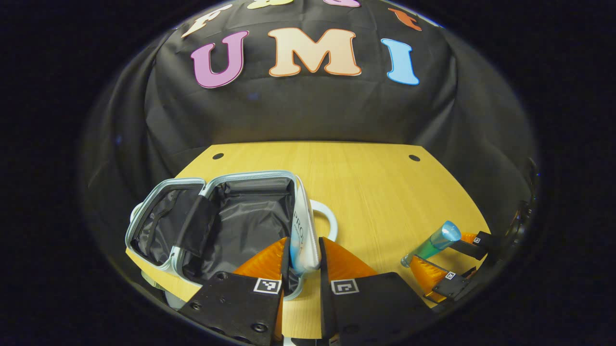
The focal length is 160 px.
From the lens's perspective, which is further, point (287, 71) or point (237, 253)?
point (287, 71)

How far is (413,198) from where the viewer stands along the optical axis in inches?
14.92

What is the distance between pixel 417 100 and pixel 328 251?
82.1 cm

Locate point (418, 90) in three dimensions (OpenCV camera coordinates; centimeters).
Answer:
(54.0, -46.8, 48.6)

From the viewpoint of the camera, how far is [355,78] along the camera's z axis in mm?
489

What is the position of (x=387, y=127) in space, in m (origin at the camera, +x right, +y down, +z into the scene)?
(0.384, -0.262, 0.640)

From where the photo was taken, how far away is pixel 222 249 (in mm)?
253

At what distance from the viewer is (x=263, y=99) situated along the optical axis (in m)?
0.558

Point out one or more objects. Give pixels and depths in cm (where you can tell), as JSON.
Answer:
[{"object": "wooden table", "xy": [375, 192], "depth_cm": 41.3}, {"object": "open suitcase", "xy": [159, 219]}, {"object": "blue bottle", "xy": [432, 244]}, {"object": "white squeeze tube", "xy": [304, 231], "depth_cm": 11.4}]

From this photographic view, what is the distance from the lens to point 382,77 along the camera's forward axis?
1.551 ft

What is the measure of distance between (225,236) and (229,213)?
2.80 inches

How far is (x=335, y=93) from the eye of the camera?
542 mm

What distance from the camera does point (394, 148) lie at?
65.7 centimetres

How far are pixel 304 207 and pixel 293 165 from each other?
16.98 inches

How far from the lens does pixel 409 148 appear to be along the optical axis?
26.01 inches

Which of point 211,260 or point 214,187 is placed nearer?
point 211,260

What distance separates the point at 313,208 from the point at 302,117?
0.478 metres

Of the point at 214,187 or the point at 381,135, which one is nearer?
the point at 214,187
